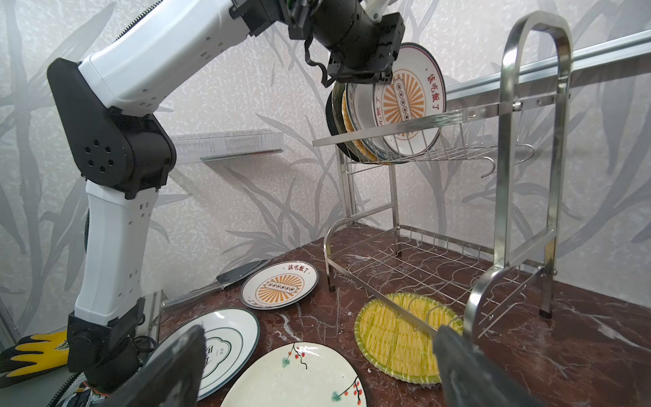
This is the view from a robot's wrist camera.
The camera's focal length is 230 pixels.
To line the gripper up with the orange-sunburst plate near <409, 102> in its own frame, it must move 5.6 centimetres up.
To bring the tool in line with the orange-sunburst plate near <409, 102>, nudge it right.
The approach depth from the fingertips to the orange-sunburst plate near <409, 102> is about 39.0 centimetres.
